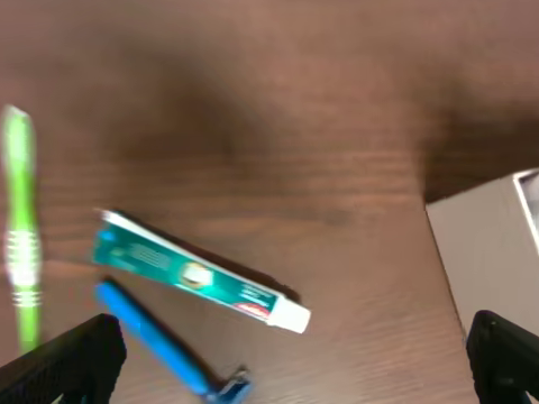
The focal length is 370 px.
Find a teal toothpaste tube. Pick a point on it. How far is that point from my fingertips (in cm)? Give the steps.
Where the fingertips would meet: at (283, 331), depth ≈ 9.5 cm
Teal toothpaste tube: at (133, 250), depth ≈ 22.7 cm
Forward = object depth − fingertip depth = 22.7 − 9.5 = 13.2 cm
Right of the fingertips ≈ -9.5 cm
Down from the fingertips ≈ -0.4 cm
Distance = √(forward² + right² + down²) = √(13.2² + (-9.5)² + (-0.4)²) = 16.3 cm
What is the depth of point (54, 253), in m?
0.229
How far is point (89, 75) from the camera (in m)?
0.257
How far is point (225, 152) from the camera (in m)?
0.264
